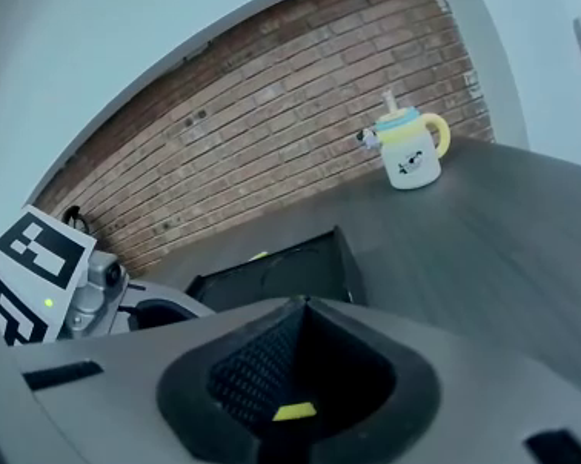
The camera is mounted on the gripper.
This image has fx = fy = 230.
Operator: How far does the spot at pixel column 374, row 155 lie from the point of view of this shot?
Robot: About 792 millimetres.
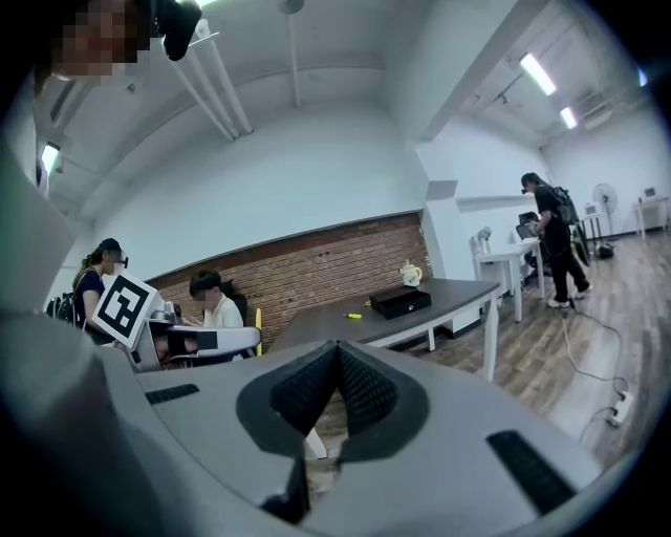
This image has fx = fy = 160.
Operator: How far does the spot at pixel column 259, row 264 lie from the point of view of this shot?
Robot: About 1439 millimetres.
